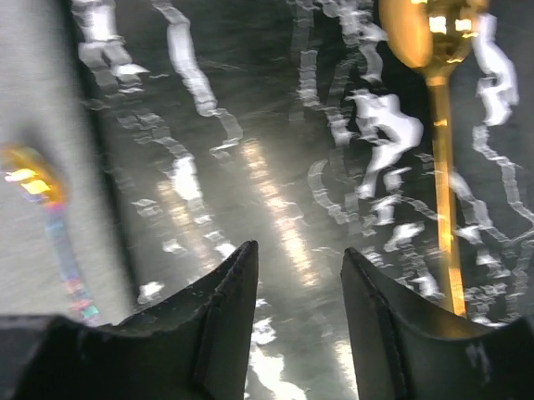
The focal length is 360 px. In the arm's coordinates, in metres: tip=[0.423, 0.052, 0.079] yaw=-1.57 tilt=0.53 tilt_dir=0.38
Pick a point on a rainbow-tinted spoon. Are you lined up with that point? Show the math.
Rainbow-tinted spoon: at (28, 170)
Going straight down, the gripper lands at: (323, 196)
Error right in the image ≈ -0.188 m
Error up in the image ≈ 0.012 m
Image right, in the arm's axes = (cos(yaw), sin(yaw)) = (cos(-1.57), sin(-1.57)) = (0.001, -1.000)
Image up, in the arm's axes = (-sin(yaw), cos(yaw)) = (1.000, 0.001)
Move = error right × image right + error up × image up = -0.188 × (0.001, -1.000) + 0.012 × (1.000, 0.001) = (0.012, 0.188) m
Target = tip + move = (0.423, 0.052) + (0.012, 0.188) = (0.435, 0.240) m
Length of the move = √(0.012² + 0.188²) = 0.188 m
Lined up (within 0.02 m)? 0.188 ≥ 0.02, so no
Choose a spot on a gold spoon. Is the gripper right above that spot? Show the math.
Gold spoon: at (429, 22)
Going straight down, the gripper lands at: (323, 196)
Error right in the image ≈ 0.048 m
Error up in the image ≈ 0.089 m
Image right, in the arm's axes = (cos(yaw), sin(yaw)) = (cos(-1.57), sin(-1.57)) = (0.001, -1.000)
Image up, in the arm's axes = (-sin(yaw), cos(yaw)) = (1.000, 0.001)
Move = error right × image right + error up × image up = 0.048 × (0.001, -1.000) + 0.089 × (1.000, 0.001) = (0.089, -0.048) m
Target = tip + move = (0.423, 0.052) + (0.089, -0.048) = (0.512, 0.004) m
Length of the move = √(0.089² + (-0.048)²) = 0.101 m
Lined up (within 0.02 m)? 0.101 ≥ 0.02, so no
